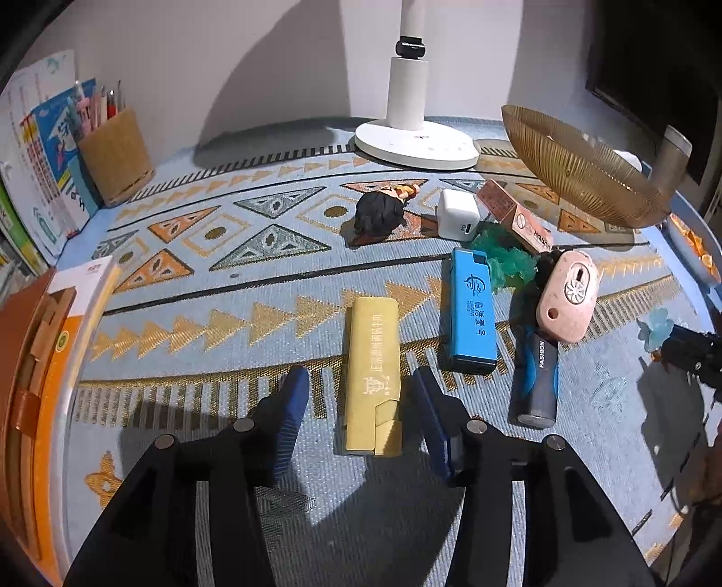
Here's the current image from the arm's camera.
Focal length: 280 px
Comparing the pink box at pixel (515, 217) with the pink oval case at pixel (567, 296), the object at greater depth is the pink box.
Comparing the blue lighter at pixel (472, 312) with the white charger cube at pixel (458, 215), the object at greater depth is the white charger cube.
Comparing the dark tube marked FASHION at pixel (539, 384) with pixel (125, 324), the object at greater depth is pixel (125, 324).
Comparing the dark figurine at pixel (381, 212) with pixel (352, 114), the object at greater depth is pixel (352, 114).
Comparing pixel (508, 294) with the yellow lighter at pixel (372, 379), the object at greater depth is pixel (508, 294).
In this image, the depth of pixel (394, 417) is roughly 11 centimeters.
